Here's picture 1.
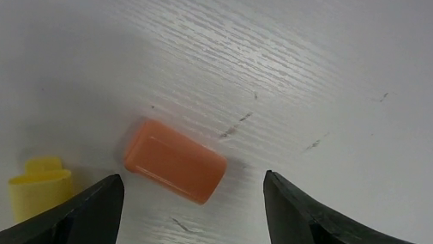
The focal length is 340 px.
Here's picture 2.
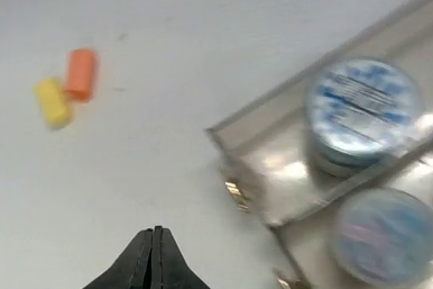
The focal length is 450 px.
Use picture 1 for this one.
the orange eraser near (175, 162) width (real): 0.023 metres
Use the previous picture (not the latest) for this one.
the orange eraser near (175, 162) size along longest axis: 0.043 metres
